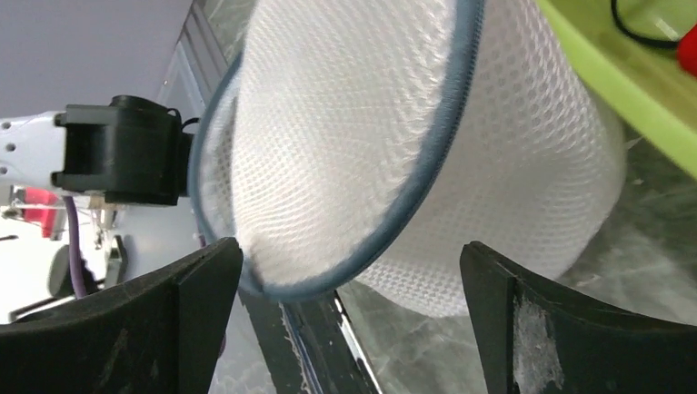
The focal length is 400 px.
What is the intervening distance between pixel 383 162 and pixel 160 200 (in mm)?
290

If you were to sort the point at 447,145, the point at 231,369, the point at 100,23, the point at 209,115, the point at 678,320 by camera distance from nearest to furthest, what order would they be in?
1. the point at 447,145
2. the point at 678,320
3. the point at 209,115
4. the point at 231,369
5. the point at 100,23

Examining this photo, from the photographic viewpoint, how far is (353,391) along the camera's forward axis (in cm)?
28.7

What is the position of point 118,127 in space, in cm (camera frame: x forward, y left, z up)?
(31.3, 17.9, 5.4)

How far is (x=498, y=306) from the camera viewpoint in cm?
10.5

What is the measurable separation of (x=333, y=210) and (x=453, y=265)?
2.69 inches

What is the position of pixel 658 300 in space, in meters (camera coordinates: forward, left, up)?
(0.161, -0.133, -0.045)

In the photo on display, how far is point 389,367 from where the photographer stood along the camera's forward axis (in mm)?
267

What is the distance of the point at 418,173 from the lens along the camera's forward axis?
93mm

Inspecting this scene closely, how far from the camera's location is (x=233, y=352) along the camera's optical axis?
1.362ft

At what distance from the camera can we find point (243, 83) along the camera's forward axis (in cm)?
19.4

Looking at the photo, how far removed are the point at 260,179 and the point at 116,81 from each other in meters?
0.564

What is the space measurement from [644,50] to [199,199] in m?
0.214

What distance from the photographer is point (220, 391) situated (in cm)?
43.1

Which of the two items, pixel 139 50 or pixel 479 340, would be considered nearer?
pixel 479 340

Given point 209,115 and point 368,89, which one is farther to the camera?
point 209,115

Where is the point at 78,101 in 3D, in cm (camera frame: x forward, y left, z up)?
(59.9, 40.0, 14.2)

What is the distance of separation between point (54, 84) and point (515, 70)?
0.661 meters

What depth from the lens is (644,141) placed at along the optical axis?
0.168 m

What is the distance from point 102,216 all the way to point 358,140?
0.875 meters

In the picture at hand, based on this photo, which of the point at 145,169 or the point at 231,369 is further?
the point at 231,369

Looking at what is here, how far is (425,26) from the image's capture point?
0.312 ft

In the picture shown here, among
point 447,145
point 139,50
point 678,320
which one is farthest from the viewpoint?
point 139,50
